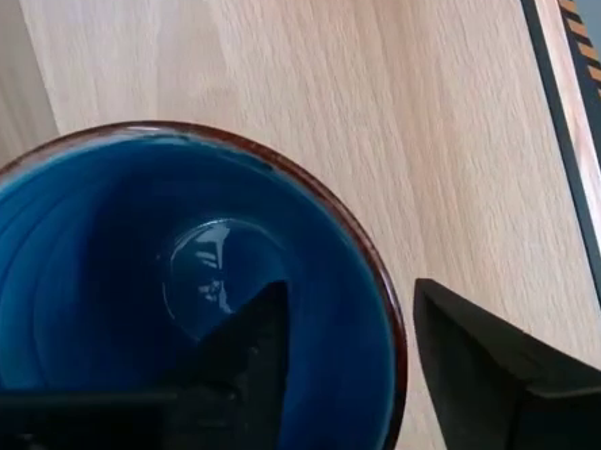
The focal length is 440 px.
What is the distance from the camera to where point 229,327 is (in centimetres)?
7.8

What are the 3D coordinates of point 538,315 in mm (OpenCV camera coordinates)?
(101, 38, 182)

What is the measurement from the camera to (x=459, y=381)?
0.079m

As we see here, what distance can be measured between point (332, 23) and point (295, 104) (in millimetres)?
36

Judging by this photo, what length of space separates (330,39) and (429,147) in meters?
0.059

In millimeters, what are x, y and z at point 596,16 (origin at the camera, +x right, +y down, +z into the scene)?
(745, -525, 1068)

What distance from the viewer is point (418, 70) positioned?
177mm

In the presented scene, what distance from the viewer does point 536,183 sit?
0.590ft

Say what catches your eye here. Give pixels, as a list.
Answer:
- blue mug (131,319)

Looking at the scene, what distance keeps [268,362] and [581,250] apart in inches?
6.49

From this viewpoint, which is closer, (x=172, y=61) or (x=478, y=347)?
(x=478, y=347)

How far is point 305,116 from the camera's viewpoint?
17.7cm

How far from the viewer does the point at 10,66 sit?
0.709 ft

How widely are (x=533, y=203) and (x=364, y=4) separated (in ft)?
0.353

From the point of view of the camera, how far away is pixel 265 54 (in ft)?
0.576

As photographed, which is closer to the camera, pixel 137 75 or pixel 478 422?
pixel 478 422

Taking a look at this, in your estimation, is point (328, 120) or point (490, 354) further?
point (328, 120)

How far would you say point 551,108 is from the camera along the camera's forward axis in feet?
0.596
